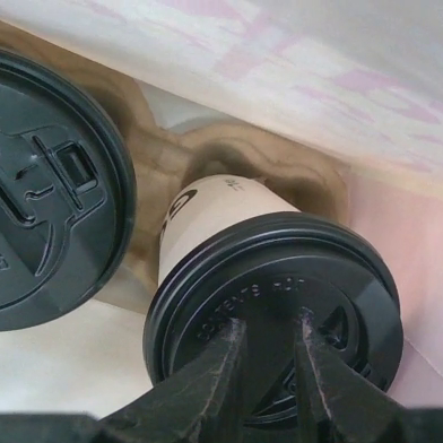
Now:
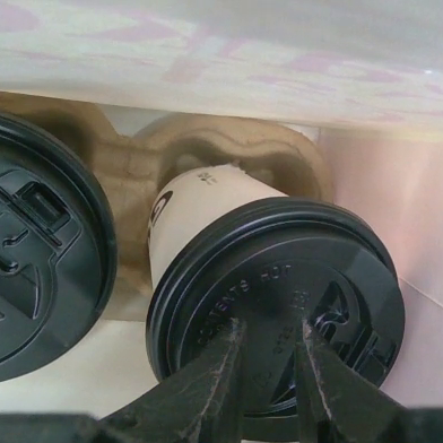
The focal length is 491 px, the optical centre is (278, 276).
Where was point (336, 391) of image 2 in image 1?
on the gripper
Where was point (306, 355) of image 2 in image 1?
on the gripper
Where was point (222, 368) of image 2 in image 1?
on the gripper
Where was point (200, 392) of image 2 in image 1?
on the gripper
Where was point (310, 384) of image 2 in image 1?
on the gripper
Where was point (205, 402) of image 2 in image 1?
on the gripper
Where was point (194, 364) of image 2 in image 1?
on the gripper
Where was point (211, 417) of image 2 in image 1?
on the gripper
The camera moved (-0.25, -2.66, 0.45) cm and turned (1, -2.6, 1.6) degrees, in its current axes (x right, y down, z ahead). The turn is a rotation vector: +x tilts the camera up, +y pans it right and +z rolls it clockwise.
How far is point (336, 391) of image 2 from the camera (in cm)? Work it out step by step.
Match in image 1: it moves with the camera, so can't triangulate
Depth by eye ≈ 9.2 cm
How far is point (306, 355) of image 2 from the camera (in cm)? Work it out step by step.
Match in image 1: it moves with the camera, so can't triangulate
Depth by eye ≈ 11.6 cm
